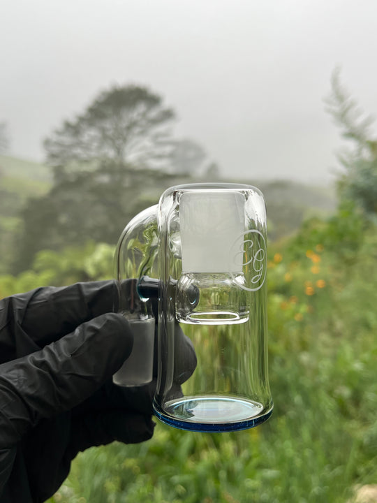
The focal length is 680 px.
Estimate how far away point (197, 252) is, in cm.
21.4
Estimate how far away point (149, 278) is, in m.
0.248
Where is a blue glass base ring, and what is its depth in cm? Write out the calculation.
Position in the image: (212, 413)
Edge pixels: (155, 412), (271, 413)
Span in the image = sqrt((271 - 155)**2 + (413 - 412)**2) = 116 px
Real span ~ 3.8 cm
Distance from the camera = focal length * real span / span in the image = 680 * 3.8 / 116 = 22.3 cm
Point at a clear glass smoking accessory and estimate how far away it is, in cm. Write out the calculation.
Position in the image: (209, 303)
Edge pixels: (199, 184), (218, 429)
Span in the image = sqrt((218 - 199)**2 + (429 - 184)**2) = 246 px
Real span ~ 8.2 cm
Distance from the camera = focal length * real span / span in the image = 680 * 8.2 / 246 = 22.7 cm
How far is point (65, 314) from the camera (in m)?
0.266
